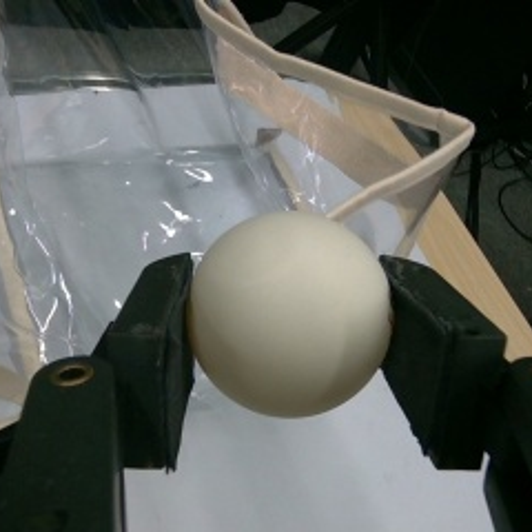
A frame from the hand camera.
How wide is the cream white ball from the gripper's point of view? 37 millimetres
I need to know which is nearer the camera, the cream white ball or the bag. the cream white ball
